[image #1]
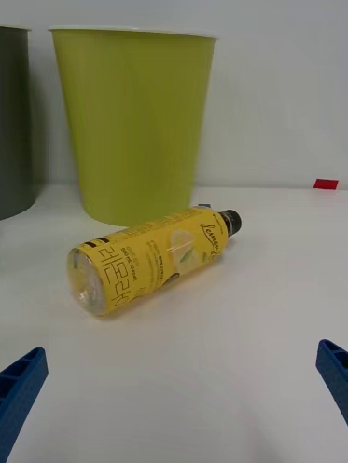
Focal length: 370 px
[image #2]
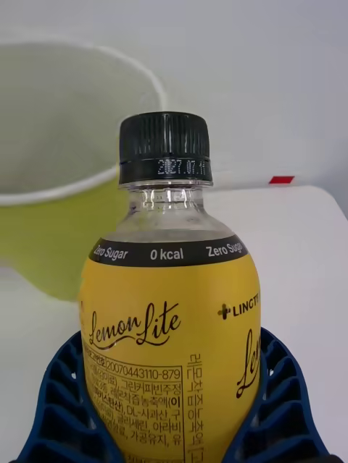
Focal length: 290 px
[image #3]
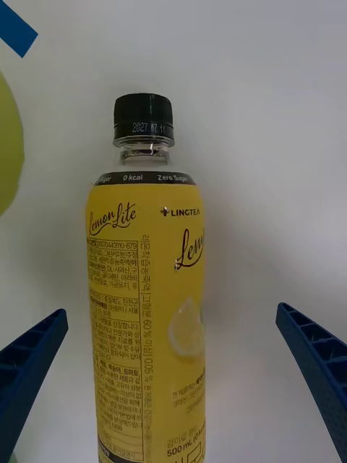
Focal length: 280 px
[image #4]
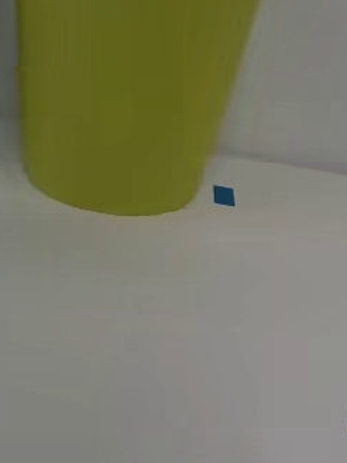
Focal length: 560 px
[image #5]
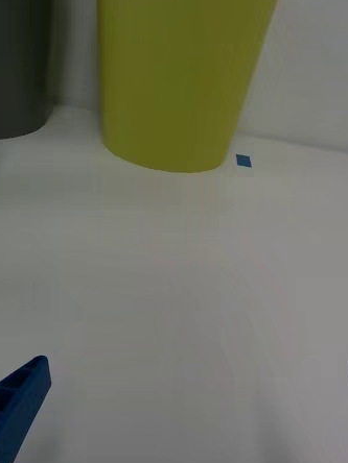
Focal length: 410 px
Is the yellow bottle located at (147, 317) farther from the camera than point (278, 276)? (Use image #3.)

No.

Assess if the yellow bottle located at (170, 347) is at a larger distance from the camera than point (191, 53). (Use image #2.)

No.

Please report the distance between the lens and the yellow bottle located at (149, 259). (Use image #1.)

31.8cm.

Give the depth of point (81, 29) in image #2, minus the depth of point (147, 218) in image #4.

-18.5cm.

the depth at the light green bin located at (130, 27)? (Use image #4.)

35.8cm.

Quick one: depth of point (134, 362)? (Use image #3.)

13.2cm.

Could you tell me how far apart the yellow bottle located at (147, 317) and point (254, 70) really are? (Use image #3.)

15.4cm.

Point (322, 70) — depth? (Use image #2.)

33.1cm.

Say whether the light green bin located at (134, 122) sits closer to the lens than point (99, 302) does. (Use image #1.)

No.

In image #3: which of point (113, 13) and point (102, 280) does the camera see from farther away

Point (113, 13).

